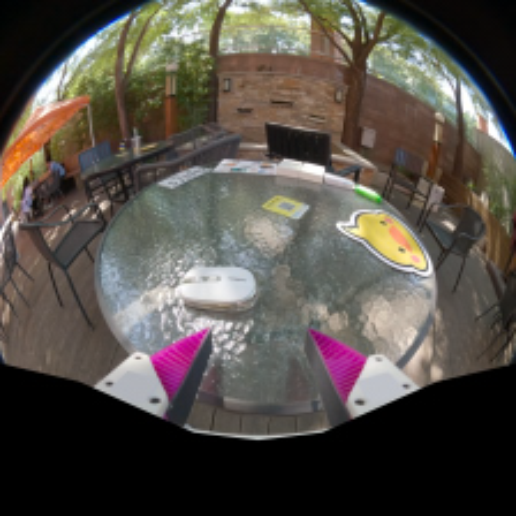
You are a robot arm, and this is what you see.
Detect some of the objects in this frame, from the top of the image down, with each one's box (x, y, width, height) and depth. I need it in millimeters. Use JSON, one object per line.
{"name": "black metal chair", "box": [265, 122, 97, 60], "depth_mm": 1044}
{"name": "black metal chair", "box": [136, 134, 106, 59], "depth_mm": 871}
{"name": "dark outdoor table", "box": [81, 141, 94, 59], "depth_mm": 877}
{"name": "black metal chair", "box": [382, 147, 53, 79], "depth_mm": 3020}
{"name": "white box", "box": [276, 159, 26, 21], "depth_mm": 591}
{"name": "white box", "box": [299, 164, 26, 20], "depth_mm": 579}
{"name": "dark outdoor table", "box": [94, 168, 341, 247], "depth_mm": 290}
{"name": "green object", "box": [355, 187, 27, 16], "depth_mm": 535}
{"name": "yellow square card", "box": [263, 196, 46, 23], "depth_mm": 440}
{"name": "yellow cartoon mouse pad", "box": [336, 210, 97, 66], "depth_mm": 398}
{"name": "white computer mouse", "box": [175, 267, 81, 44], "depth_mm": 239}

